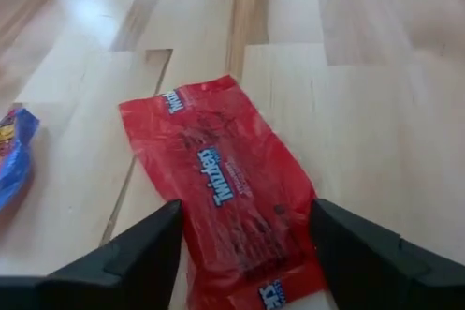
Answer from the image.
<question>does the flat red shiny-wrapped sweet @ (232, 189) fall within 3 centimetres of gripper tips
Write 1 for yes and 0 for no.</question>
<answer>1</answer>
